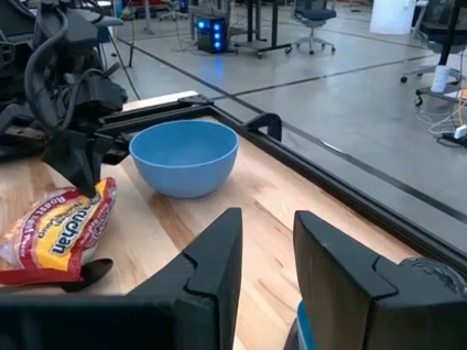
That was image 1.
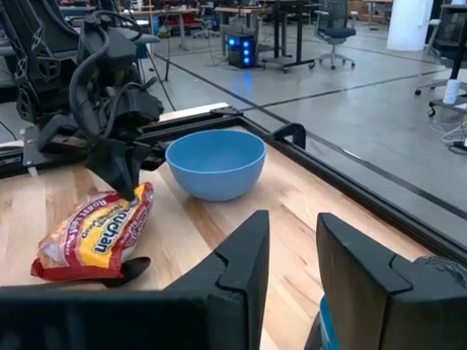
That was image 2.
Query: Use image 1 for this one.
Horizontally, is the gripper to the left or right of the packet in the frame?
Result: right
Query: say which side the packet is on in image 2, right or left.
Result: left
